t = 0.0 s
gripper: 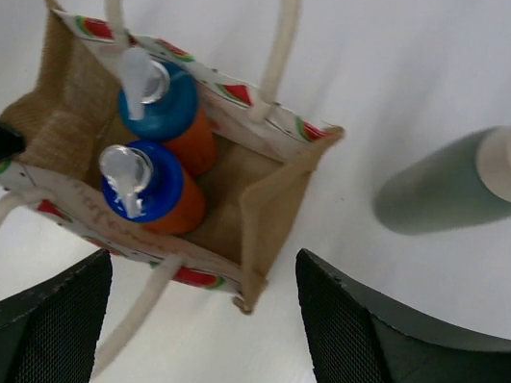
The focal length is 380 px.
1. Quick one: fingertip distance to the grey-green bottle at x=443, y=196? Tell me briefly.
Estimated at 7 in.
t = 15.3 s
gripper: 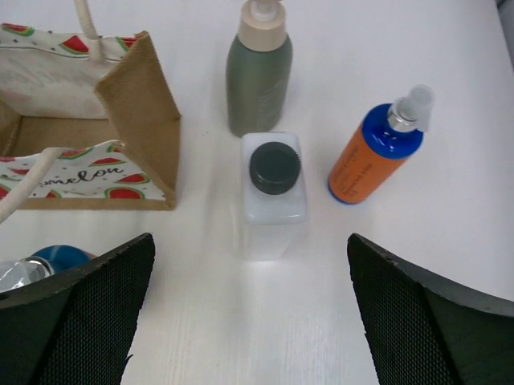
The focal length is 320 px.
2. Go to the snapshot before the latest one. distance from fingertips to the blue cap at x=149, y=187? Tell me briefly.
Estimated at 4 in.
